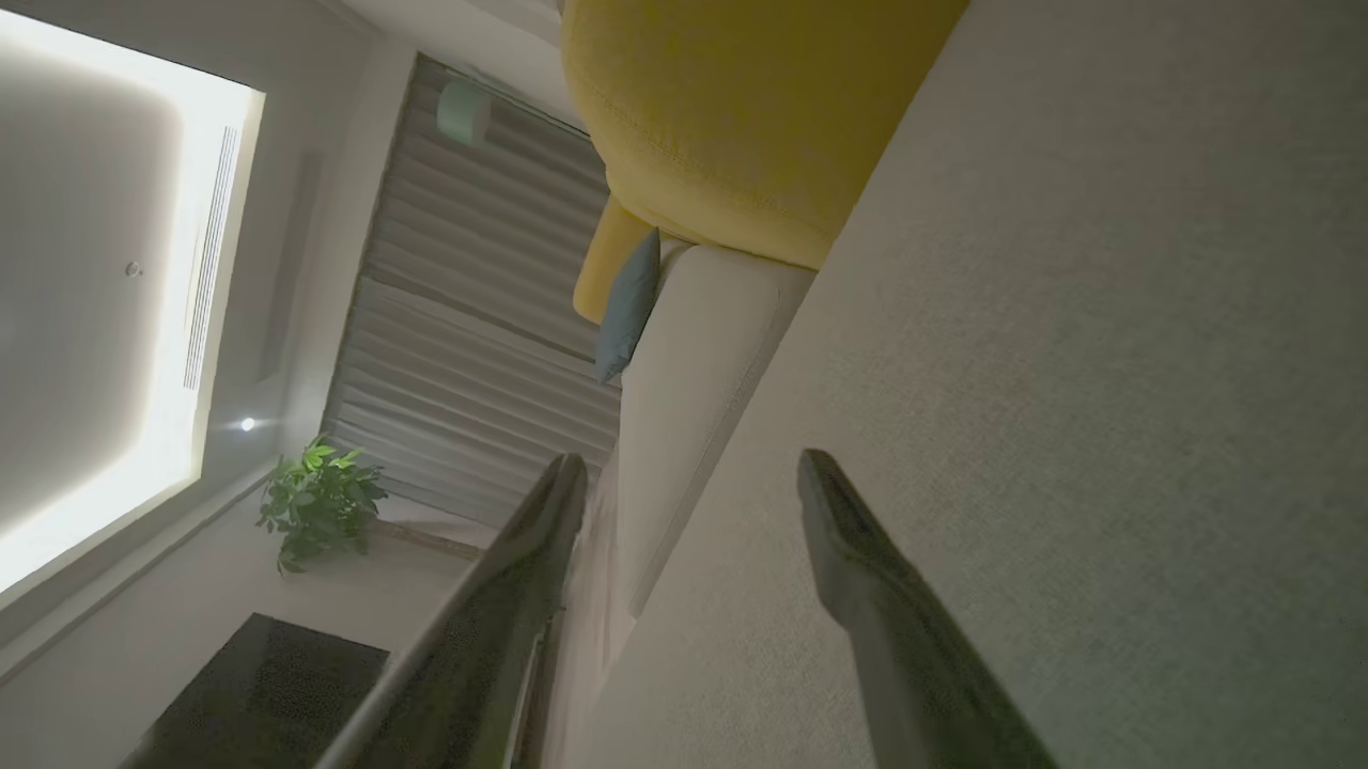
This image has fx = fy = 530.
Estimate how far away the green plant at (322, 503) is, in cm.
316.3
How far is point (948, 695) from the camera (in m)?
0.07
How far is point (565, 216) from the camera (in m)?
3.54
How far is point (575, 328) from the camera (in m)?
3.81
